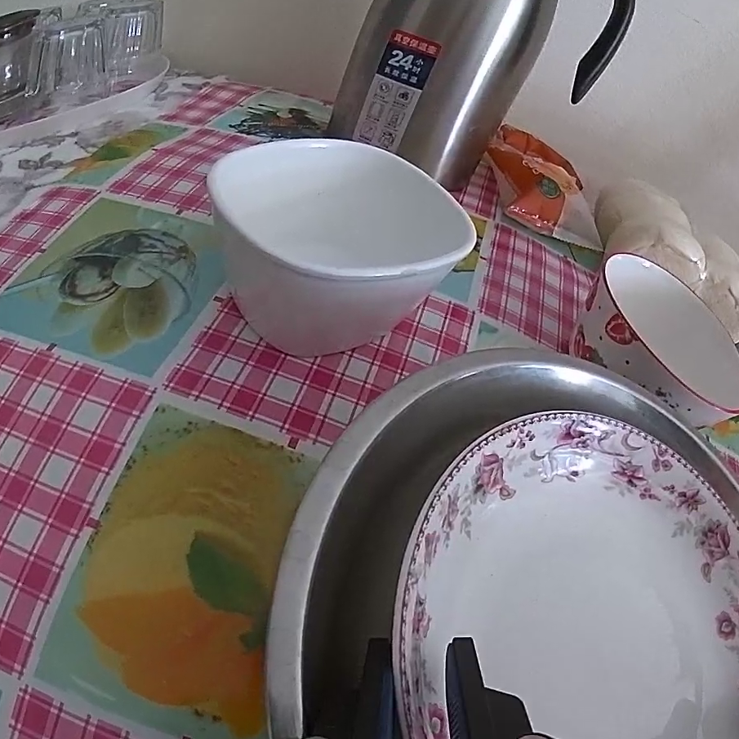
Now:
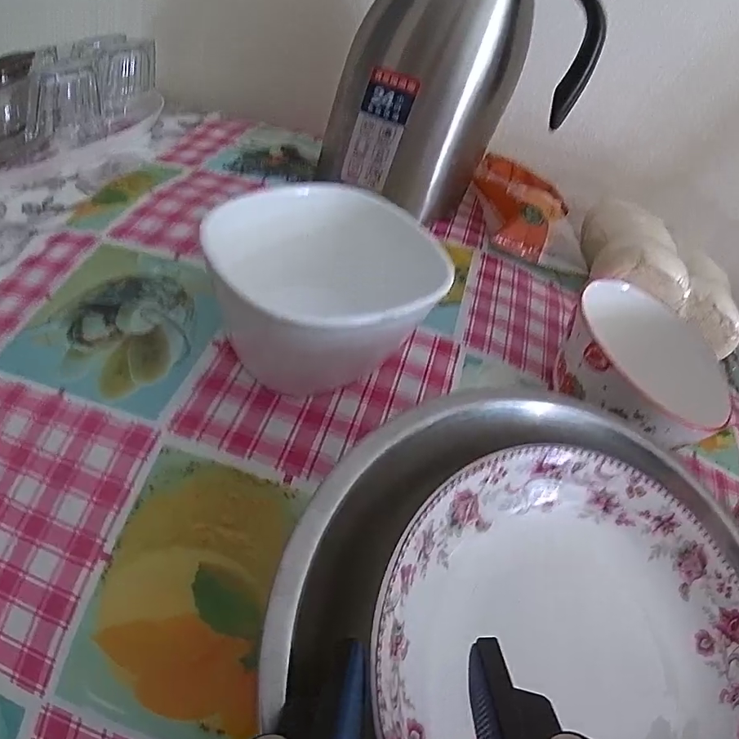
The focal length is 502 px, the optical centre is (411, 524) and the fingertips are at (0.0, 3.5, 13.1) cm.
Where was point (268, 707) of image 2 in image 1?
[277, 691]
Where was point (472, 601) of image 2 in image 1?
[494, 575]
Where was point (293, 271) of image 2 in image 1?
[307, 223]
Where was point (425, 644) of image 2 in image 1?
[446, 621]
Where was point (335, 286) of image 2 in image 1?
[350, 241]
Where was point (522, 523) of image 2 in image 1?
[547, 493]
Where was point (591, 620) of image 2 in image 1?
[614, 597]
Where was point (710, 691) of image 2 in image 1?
[730, 676]
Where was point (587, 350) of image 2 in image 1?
[609, 323]
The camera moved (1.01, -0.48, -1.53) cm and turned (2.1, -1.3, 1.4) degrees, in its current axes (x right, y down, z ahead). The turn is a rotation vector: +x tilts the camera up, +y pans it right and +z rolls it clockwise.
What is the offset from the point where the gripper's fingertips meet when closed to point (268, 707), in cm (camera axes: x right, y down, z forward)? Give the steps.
Same point in image 1: (277, 691)
Lens distortion: too large to triangulate
Estimated depth: about 11.1 cm
Right of the camera: about -3.4 cm
Down from the camera: about 4.4 cm
From the fingertips = (right, down, depth) - fingertips = (-3.4, 4.4, 11.1) - (0.0, 3.5, 13.1) = (-3.4, 0.9, -2.0) cm
Between the fingers? maybe
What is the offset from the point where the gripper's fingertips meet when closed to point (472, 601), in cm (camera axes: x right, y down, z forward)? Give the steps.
Same point in image 1: (494, 575)
Lens distortion: small
With the camera's turn undone = (494, 575) rotated by (-2.1, 1.3, -1.4) degrees = (508, 592)
Parallax in x = 508 - 472 = 36 px
Pixels from centre = 508 - 411 = 97 px
Depth = (focal length * move right - pixels from centre * move ahead) / parallax = (502 * 1.01 - 97 * (-1.53)) / 36 = (507.02 - (-148.41)) / 36 = 655.43 / 36 = 18.2 cm
Right of the camera = (x - centre x) * depth / focal length = (472 - 411) * 18.2 / 502 = 2.2 cm
Down from the camera = (y - centre y) * depth / focal length = (601 - 524) * 18.2 / 502 = 2.8 cm
From the fingertips = (right, down, depth) - fingertips = (2.2, 2.8, 18.2) - (0.0, 3.5, 13.1) = (2.2, -0.7, 5.1) cm
Between the fingers? no
